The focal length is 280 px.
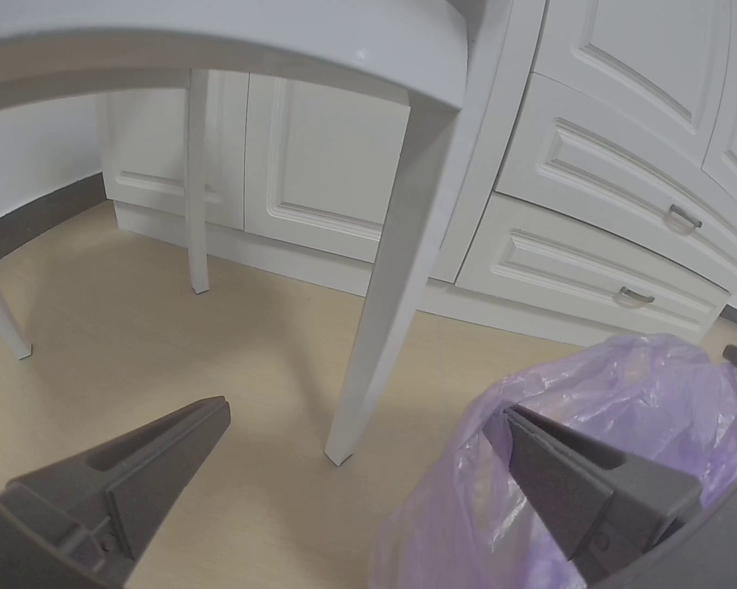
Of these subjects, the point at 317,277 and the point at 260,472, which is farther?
the point at 317,277

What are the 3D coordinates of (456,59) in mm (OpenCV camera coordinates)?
(33, -83, 78)

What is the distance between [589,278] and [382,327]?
503 millimetres

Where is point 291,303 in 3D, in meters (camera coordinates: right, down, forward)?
(-0.139, 0.018, 0.497)

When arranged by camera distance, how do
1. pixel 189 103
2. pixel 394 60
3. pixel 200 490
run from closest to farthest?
pixel 394 60, pixel 200 490, pixel 189 103

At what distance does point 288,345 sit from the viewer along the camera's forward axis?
423 millimetres

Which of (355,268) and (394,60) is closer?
(394,60)

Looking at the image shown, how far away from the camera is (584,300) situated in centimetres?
48.3

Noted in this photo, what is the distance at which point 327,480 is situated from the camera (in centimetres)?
28.2

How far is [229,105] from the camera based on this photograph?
0.355 metres

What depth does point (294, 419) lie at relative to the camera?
33.1cm

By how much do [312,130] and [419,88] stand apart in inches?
14.37

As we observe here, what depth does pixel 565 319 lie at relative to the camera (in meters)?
0.523

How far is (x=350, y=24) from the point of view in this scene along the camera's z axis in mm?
44

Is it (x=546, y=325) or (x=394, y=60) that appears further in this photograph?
(x=546, y=325)

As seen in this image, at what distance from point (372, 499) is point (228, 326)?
0.320 m

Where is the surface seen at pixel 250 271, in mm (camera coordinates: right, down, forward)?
(-238, -43, 538)

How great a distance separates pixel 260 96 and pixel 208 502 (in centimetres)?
53.1

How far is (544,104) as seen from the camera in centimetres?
30.3

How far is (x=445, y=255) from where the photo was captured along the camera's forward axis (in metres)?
0.472

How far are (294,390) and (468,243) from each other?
351mm

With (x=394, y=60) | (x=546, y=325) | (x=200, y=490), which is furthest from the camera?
(x=546, y=325)
